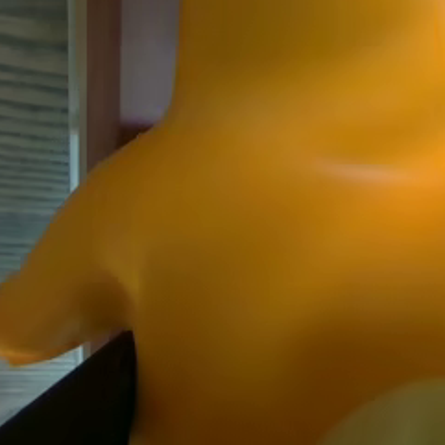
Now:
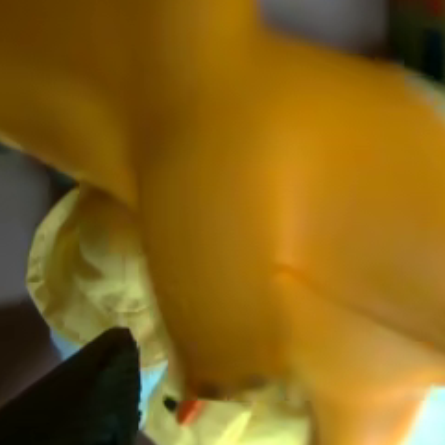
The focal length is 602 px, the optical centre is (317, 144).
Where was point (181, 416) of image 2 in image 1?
hidden
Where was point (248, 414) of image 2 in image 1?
hidden
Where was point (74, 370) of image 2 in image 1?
on the gripper
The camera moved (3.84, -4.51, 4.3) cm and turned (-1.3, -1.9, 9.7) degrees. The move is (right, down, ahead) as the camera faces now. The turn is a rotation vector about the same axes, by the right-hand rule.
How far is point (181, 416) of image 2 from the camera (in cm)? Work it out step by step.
Same point in image 1: hidden, so can't triangulate
Depth ≈ 13.8 cm
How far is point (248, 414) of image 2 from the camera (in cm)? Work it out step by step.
Same point in image 1: hidden, so can't triangulate
Depth ≈ 13.3 cm
